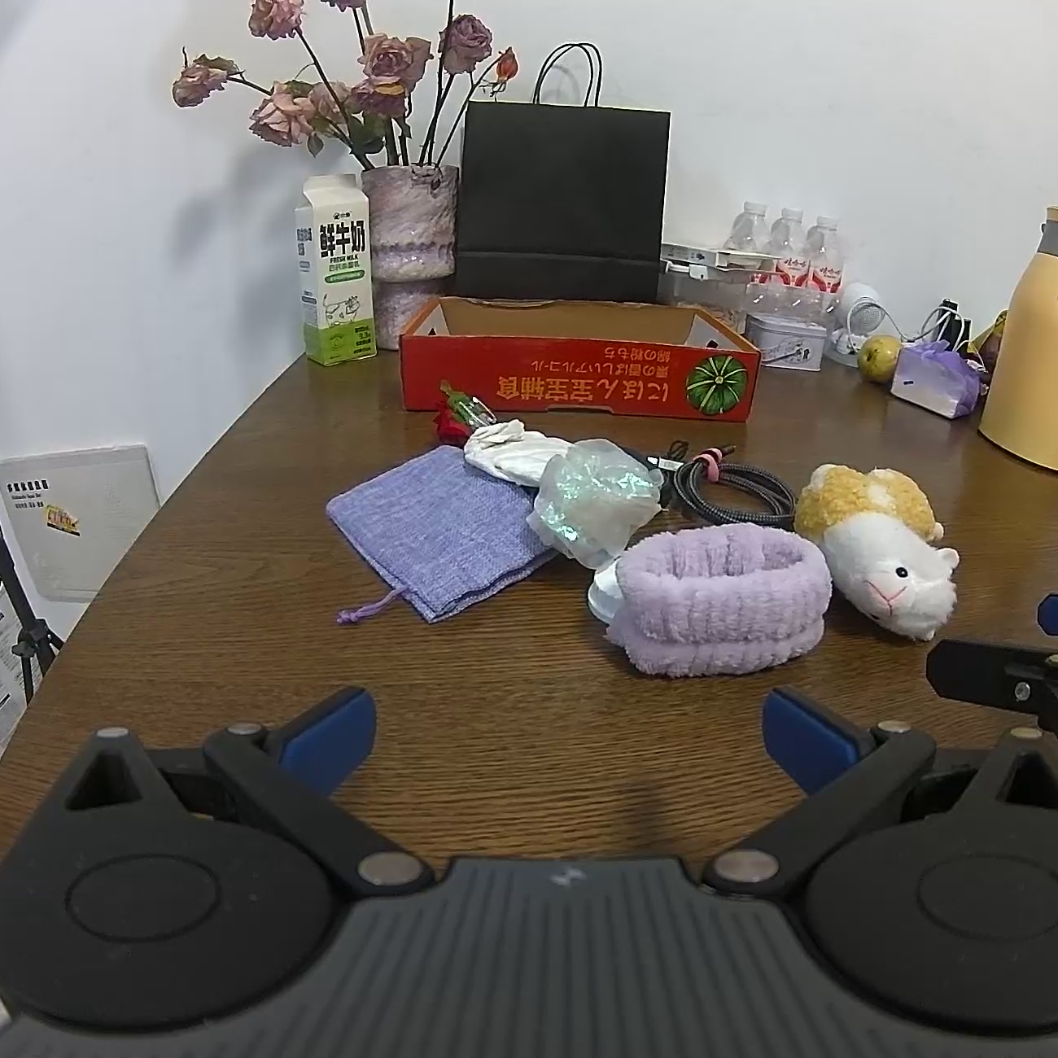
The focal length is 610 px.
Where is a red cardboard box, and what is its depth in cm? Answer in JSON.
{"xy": [574, 383], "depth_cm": 52.3}
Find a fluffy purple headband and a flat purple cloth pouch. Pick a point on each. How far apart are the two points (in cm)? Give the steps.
Fluffy purple headband: at (725, 607), depth ≈ 23.7 cm
Flat purple cloth pouch: at (436, 530), depth ≈ 32.7 cm
Difference in the image plane ≈ 13.9 cm
Depth difference = 32.7 − 23.7 = 9.0 cm
Straight-line distance = √(difference in the image plane² + depth difference²) = √(13.9² + 9.0²) = 16.6 cm
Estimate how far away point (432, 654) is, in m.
0.267
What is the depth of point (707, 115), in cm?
69.1
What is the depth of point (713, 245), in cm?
79.8
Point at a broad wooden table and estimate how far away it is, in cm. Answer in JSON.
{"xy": [249, 505], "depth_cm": 37.3}
